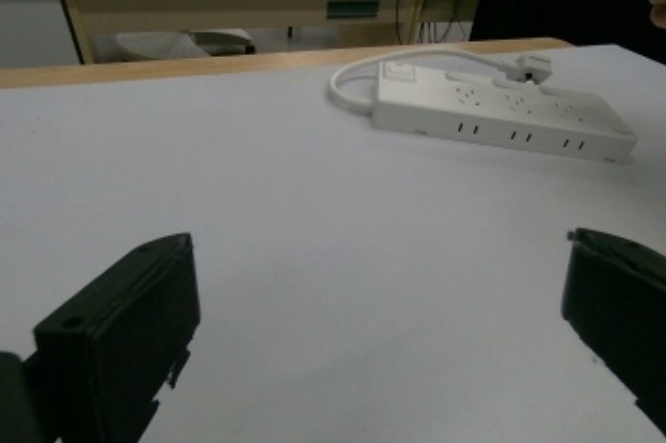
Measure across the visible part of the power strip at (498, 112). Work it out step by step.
Physical size ≈ 21.4 cm
Opposite edges: (376, 92), (635, 135)
Apparent size = √((635 - 376)² + (135 - 92)²) = 263 px
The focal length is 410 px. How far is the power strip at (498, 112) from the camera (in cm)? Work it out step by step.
Distance = focal length · physical size / apparent size = 410 · 21.4 / 263 = 33.4 cm
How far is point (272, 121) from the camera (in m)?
0.327
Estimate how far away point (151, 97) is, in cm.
33.5
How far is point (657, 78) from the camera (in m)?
0.524
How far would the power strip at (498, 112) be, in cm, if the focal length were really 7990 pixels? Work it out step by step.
Distance = focal length · physical size / apparent size = 7990 · 21.4 / 263 = 650.1 cm
